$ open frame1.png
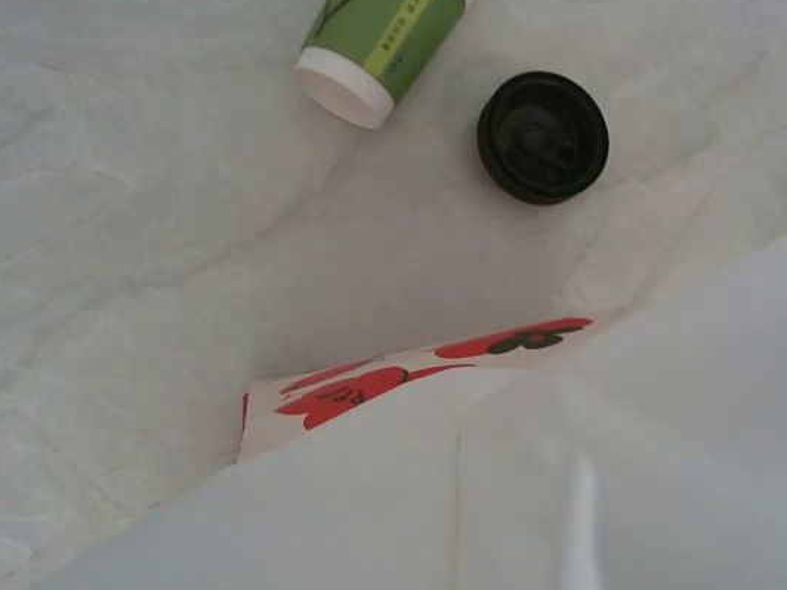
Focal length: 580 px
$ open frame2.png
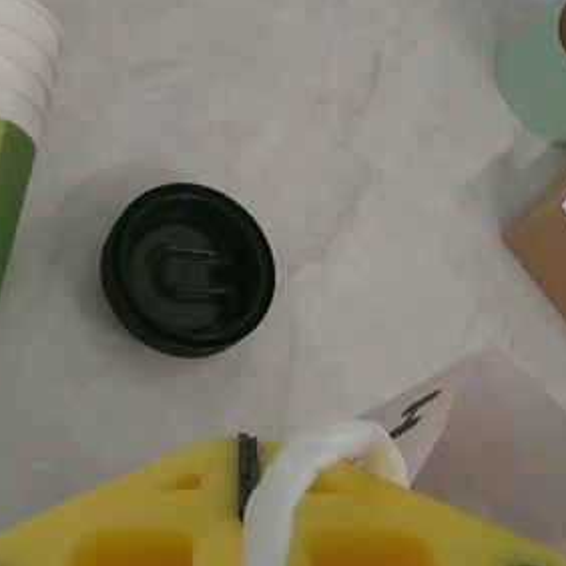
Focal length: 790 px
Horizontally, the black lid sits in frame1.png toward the right.
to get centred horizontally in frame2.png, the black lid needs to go right.
